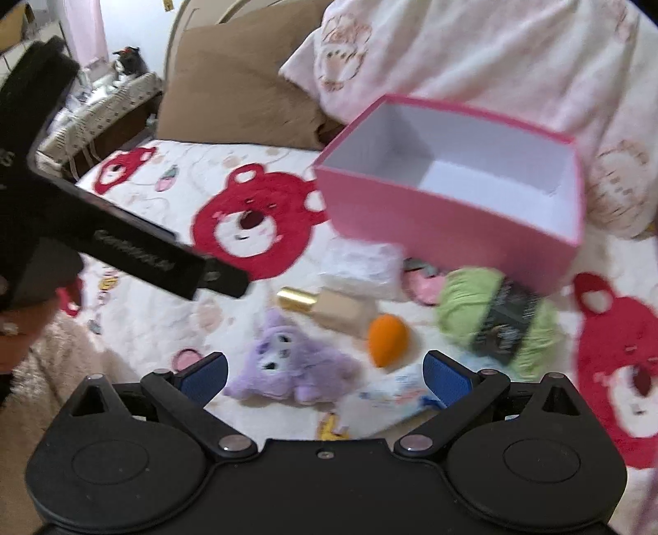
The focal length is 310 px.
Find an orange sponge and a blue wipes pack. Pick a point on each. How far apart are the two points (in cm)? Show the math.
Orange sponge: pixel (387, 339), depth ≈ 27.2 cm
Blue wipes pack: pixel (395, 395), depth ≈ 24.3 cm
Offset in the image plane ≈ 4.4 cm
Depth offset = 27.2 - 24.3 = 2.9 cm
Total distance = √(offset in the image plane² + depth offset²) = √(4.4² + 2.9²) = 5.3 cm
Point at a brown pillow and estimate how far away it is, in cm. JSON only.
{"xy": [238, 82], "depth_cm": 51.5}
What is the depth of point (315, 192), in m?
0.449
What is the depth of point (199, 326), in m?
0.341
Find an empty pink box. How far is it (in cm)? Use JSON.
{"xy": [443, 222], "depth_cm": 27.6}
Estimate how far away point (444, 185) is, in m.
0.397
